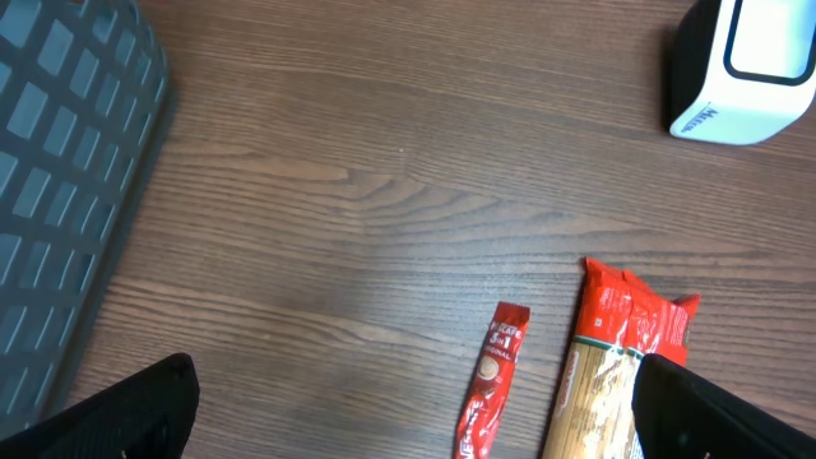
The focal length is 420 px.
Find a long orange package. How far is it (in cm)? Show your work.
Location: (477, 429)
Endpoints: (474, 377), (509, 388)
Span in pixels = sqrt((509 - 474)^2 + (388 - 377)^2) = 37 px
Physical span: about 2.7 cm
Distance from the camera = focal length * physical span / span in pixels = 420 * 2.7 / 37 = 30.6 cm
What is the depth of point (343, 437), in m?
0.31
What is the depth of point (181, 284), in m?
0.33
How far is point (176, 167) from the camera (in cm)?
34.7
